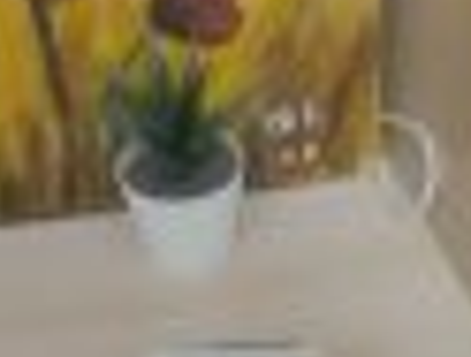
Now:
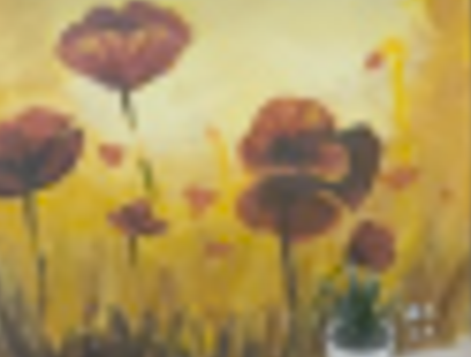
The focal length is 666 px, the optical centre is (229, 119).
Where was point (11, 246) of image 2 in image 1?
out of view
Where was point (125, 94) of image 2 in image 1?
out of view
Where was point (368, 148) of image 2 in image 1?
out of view
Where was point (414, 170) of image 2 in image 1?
out of view
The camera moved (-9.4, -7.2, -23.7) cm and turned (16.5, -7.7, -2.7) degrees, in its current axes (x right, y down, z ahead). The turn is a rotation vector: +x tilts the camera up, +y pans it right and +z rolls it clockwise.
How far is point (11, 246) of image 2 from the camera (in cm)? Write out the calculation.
Same point in image 1: out of view, so can't triangulate
Depth ~ 54.5 cm
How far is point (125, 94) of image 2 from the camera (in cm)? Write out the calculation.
Same point in image 1: out of view, so can't triangulate
Depth ~ 53.1 cm
